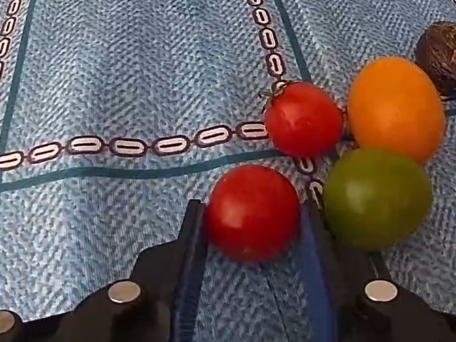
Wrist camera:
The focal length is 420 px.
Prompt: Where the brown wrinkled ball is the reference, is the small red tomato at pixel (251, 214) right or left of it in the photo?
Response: left

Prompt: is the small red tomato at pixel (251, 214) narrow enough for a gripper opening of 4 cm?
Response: yes

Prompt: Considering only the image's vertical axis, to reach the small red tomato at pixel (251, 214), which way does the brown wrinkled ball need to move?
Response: down

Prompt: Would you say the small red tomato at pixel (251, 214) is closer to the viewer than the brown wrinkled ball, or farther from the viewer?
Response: closer

